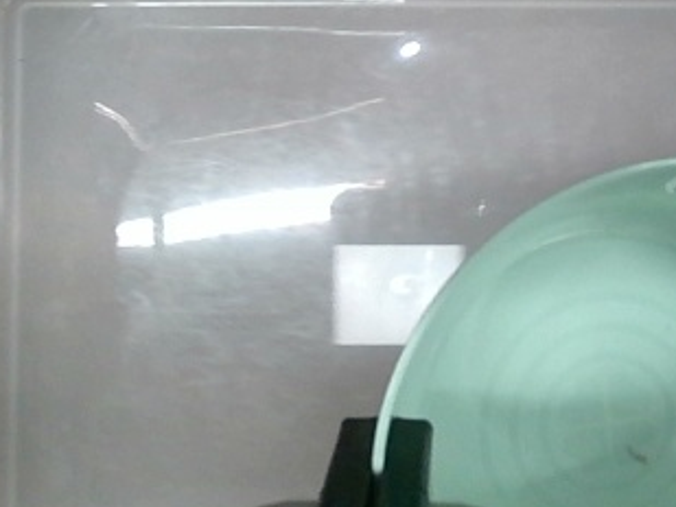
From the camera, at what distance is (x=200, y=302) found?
1.034ft

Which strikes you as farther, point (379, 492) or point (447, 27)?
point (447, 27)

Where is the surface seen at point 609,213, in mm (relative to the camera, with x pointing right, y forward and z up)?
(59, 180, 9)

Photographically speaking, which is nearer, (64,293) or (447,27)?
(447,27)

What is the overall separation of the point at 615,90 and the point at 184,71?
0.156 meters

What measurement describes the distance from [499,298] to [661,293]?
0.039m

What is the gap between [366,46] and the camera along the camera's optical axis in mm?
303

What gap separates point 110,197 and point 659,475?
0.211 m

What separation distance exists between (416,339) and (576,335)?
5.5cm

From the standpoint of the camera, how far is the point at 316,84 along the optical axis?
0.306 meters

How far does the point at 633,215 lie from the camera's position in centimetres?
18.1

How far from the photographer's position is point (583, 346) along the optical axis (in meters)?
0.198

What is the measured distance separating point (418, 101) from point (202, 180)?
0.083m

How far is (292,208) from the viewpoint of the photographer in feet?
1.015

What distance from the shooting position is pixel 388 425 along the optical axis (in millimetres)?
158

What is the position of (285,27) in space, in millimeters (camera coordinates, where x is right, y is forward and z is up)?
(-19, 306, 82)

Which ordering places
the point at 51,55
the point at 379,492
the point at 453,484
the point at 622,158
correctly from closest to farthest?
1. the point at 379,492
2. the point at 453,484
3. the point at 622,158
4. the point at 51,55

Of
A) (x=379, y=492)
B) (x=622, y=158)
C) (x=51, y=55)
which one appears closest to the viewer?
(x=379, y=492)

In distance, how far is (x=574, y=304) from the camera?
196 millimetres

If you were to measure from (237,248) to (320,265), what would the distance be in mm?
31

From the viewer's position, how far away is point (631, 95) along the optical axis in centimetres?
29.2

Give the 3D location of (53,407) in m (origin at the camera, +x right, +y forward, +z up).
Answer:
(-0.101, 0.323, -0.055)

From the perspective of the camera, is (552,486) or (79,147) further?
(79,147)
